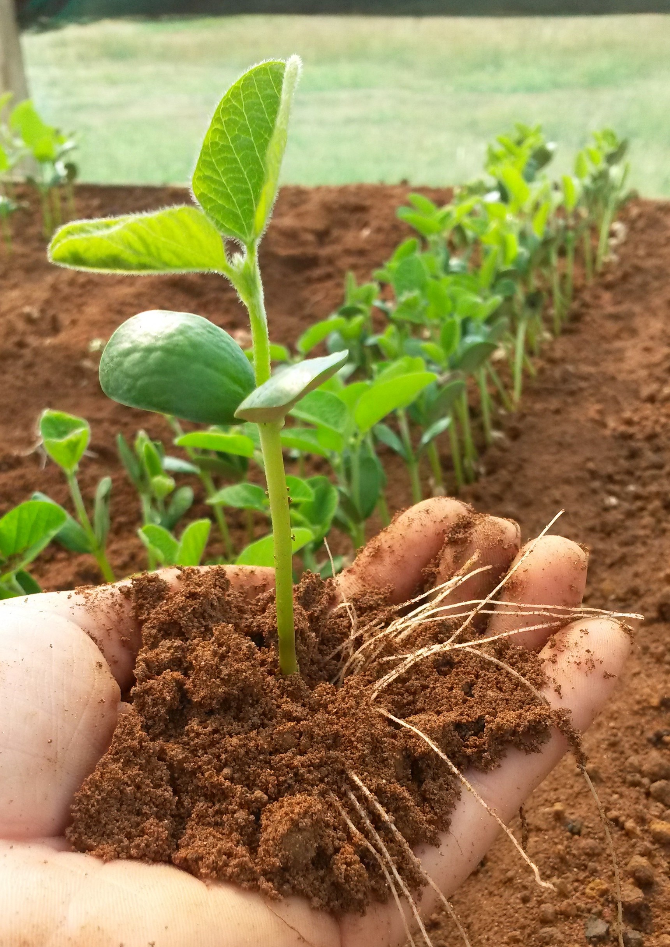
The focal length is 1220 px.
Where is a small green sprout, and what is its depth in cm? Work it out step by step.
Pixel: (187, 340)
Endpoints: (229, 89), (286, 672)
Apparent size = √((286 - 229)² + (672 - 89)²) = 586 px
Physical size ≈ 9.9 cm
Depth = focal length · physical size / apparent size = 1220 · 9.9 / 586 = 20.6 cm
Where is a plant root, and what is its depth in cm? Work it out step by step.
Pixel: (474, 794)
Endpoints: (379, 707), (554, 889)
Apparent size = √((554 - 379)² + (889 - 707)²) = 252 px
Physical size ≈ 4.8 cm
Depth = focal length · physical size / apparent size = 1220 · 4.8 / 252 = 23.2 cm
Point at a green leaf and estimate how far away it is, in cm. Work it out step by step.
Pixel: (246, 151)
Endpoints: (225, 234), (271, 62)
Apparent size = √((271 - 225)² + (234 - 62)²) = 178 px
Physical size ≈ 3.0 cm
Depth = focal length · physical size / apparent size = 1220 · 3.0 / 178 = 20.6 cm
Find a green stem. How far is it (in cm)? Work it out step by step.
Pixel: (273, 463)
Endpoints: (250, 243), (291, 672)
Apparent size = √((291 - 250)² + (672 - 243)²) = 431 px
Physical size ≈ 7.8 cm
Depth = focal length · physical size / apparent size = 1220 · 7.8 / 431 = 22.1 cm
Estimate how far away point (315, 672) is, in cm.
26.0
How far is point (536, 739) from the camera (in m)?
0.244
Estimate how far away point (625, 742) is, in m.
0.306
